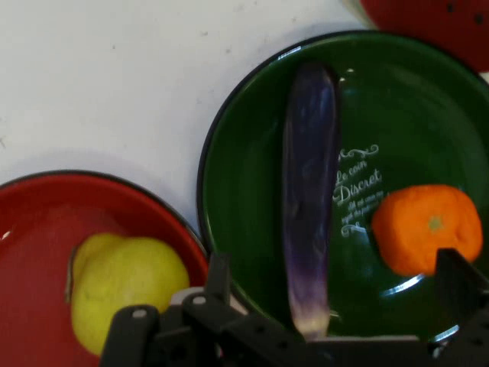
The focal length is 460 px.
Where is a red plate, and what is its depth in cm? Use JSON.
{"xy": [50, 210], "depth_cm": 35.2}
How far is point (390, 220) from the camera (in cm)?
29.8
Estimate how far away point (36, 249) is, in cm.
35.5
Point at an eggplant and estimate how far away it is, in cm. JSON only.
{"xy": [311, 130], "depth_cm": 31.1}
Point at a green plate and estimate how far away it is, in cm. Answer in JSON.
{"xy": [415, 106], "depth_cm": 34.3}
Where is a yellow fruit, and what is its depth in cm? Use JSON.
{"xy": [119, 271], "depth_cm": 28.5}
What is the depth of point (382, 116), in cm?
34.6
